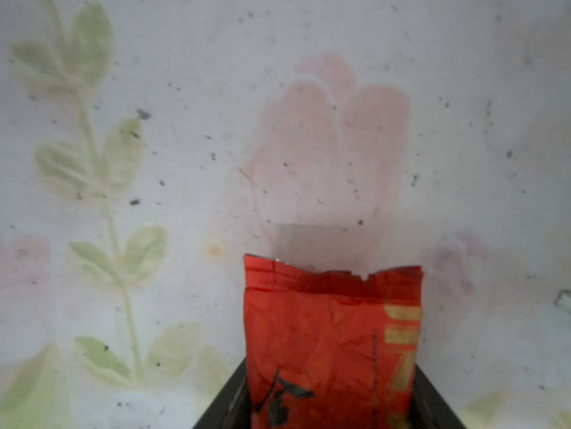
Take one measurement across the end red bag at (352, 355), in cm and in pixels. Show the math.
Real size ≈ 4.7 cm
Edge pixels: (246, 355), (415, 356)
Size in pixels = √((415 - 246)² + (356 - 355)²) = 169 px
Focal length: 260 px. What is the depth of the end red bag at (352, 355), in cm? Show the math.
Distance = focal length × real size / size in pixels = 260 × 4.7 / 169 = 7.2 cm
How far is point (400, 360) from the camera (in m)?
0.07
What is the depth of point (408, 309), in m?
0.07
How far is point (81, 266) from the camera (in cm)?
9.8
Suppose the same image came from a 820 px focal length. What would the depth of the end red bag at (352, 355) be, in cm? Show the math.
Distance = focal length × real size / size in pixels = 820 × 4.7 / 169 = 22.8 cm
